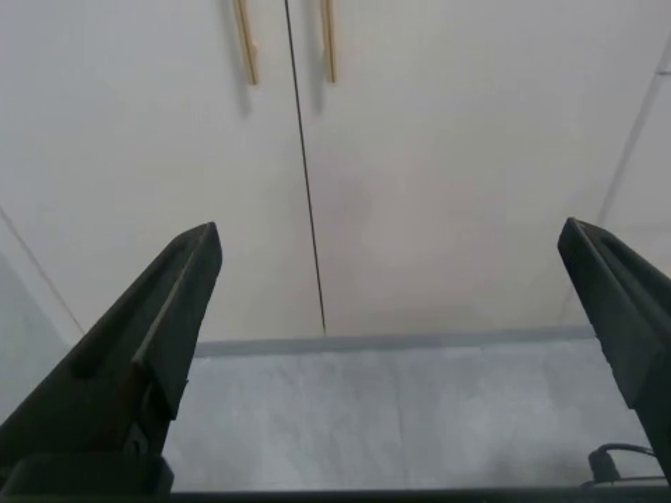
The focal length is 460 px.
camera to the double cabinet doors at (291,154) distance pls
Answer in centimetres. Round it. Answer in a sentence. The distance from the camera to the double cabinet doors at (291,154) is 54cm.
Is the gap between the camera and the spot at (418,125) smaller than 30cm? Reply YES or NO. NO
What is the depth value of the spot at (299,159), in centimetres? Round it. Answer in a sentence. Relative to the camera, the spot at (299,159) sits at a depth of 55cm.
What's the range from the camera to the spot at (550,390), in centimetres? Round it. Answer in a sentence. The distance between the lens and the spot at (550,390) is 81cm.
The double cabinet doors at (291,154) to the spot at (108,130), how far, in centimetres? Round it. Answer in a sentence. The actual distance between the double cabinet doors at (291,154) and the spot at (108,130) is close to 20cm.
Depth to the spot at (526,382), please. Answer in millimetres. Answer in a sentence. From where the picture was taken, the spot at (526,382) is about 828mm away.
